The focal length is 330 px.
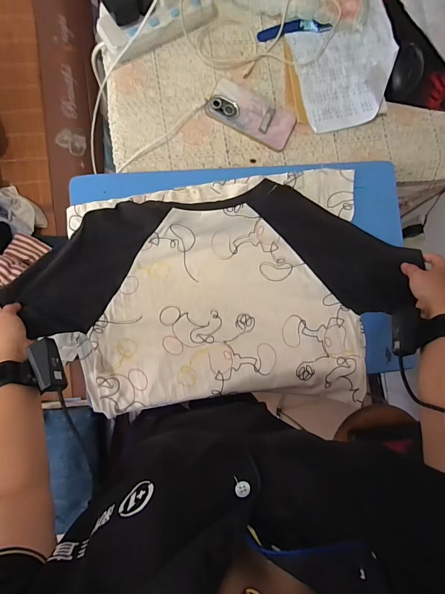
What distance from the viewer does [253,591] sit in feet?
0.60

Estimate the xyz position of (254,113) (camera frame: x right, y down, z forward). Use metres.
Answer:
(0.060, -0.343, 0.630)

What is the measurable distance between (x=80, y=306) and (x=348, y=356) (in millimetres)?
461

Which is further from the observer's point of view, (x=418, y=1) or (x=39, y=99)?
(x=39, y=99)

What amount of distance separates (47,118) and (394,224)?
93.3 cm

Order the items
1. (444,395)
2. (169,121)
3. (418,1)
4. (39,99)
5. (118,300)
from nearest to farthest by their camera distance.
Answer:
1. (444,395)
2. (118,300)
3. (169,121)
4. (418,1)
5. (39,99)

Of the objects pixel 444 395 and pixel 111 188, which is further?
pixel 111 188

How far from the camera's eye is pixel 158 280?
0.56 meters

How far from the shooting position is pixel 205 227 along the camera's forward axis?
22.78 inches

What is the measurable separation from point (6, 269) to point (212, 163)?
0.52 meters

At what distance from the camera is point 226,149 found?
0.63 m

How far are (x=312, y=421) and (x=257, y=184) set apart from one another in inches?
40.72

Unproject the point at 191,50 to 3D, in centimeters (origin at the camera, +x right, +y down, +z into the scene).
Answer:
(-5.9, -46.2, 63.2)

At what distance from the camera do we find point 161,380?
560mm

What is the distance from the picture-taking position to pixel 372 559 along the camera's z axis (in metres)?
0.16

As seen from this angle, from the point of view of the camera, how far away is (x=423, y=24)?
0.71 metres

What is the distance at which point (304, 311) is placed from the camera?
1.910ft

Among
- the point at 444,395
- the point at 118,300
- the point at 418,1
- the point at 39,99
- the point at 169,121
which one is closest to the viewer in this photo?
the point at 444,395

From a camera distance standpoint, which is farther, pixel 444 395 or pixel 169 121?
pixel 169 121

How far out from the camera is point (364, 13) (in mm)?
659

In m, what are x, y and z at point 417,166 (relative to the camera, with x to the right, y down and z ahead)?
(0.402, -0.268, 0.691)

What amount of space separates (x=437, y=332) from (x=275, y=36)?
0.62m

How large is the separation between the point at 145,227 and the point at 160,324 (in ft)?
0.55
